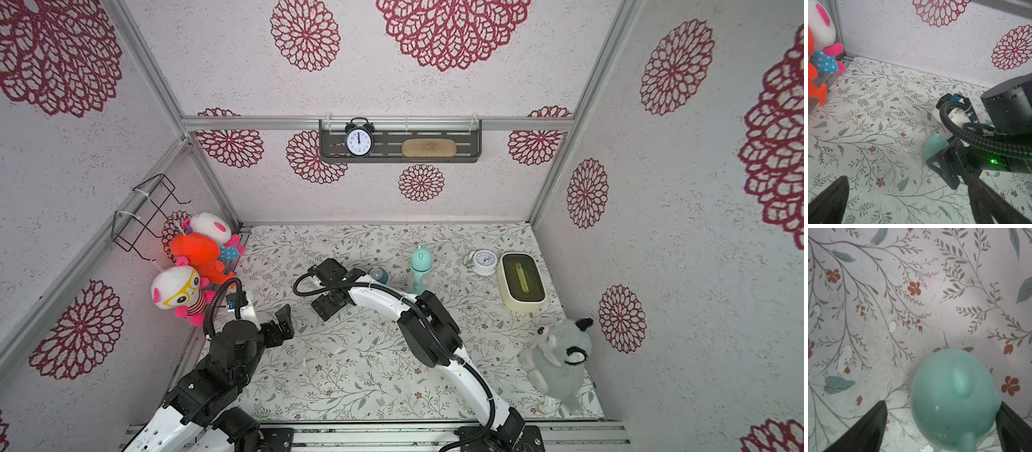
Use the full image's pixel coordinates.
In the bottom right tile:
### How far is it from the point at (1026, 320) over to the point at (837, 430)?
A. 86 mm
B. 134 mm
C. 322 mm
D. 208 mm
D.

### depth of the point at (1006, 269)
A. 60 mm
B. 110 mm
B.

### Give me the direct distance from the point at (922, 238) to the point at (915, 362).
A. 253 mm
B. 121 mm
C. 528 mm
B.

